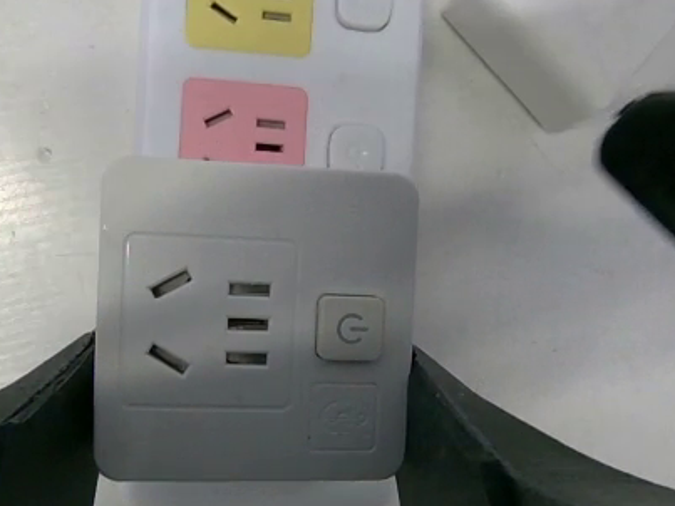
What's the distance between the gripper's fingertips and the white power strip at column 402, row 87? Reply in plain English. Distance from the fingertips to the white power strip: 9.1 centimeters.
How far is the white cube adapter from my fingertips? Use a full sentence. From the end effector fingertips to the white cube adapter it is 3.0 centimeters.
